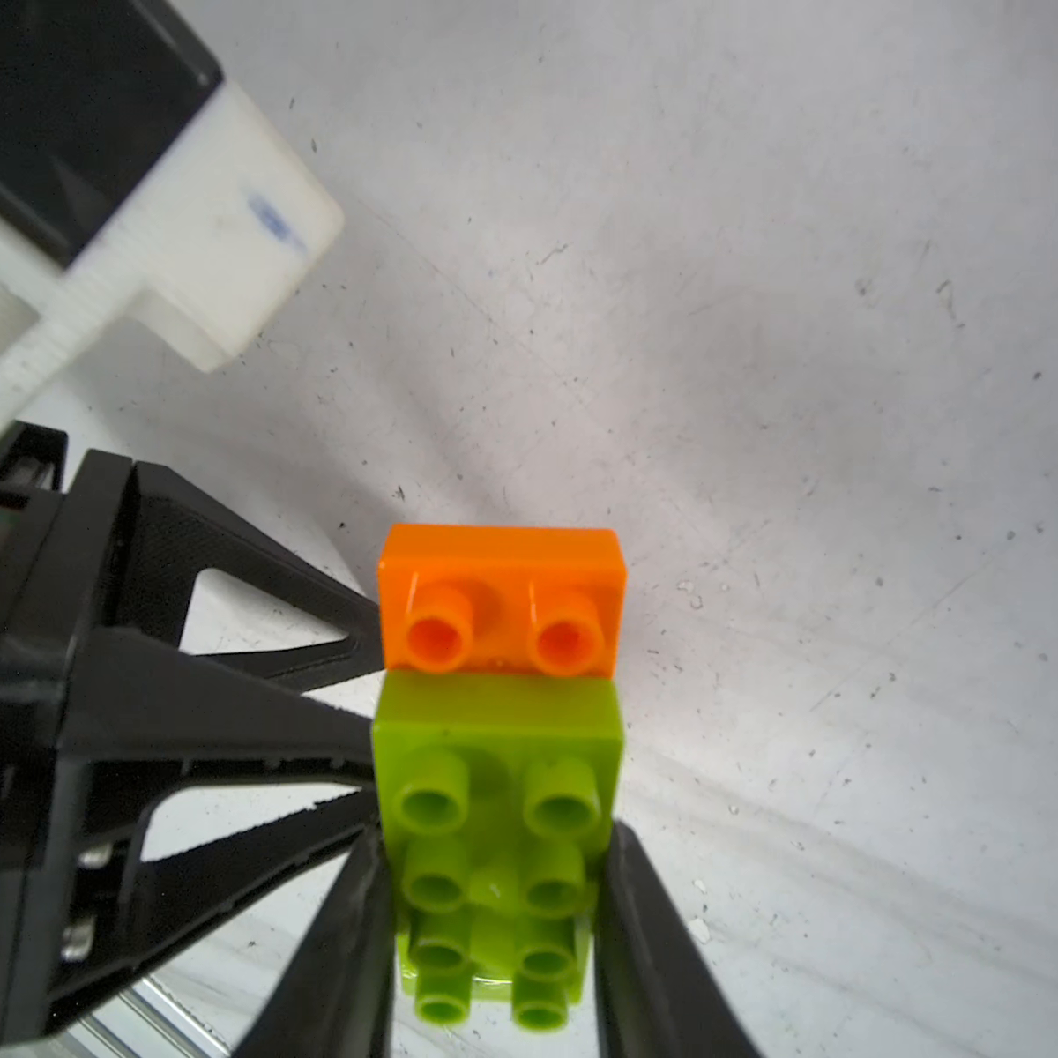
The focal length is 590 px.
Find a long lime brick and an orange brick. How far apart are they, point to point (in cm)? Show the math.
Long lime brick: at (496, 779), depth: about 7.9 cm
Orange brick: at (502, 597), depth: about 8.0 cm
Difference in the image plane: about 2.3 cm
Depth difference = 8.0 - 7.9 = 0.1 cm
Total distance = sqrt(difference in the image plane^2 + depth difference^2) = sqrt(2.3^2 + 0.1^2) = 2.3 cm
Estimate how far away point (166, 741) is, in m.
0.08
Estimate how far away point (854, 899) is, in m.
0.17
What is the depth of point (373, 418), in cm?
16.2
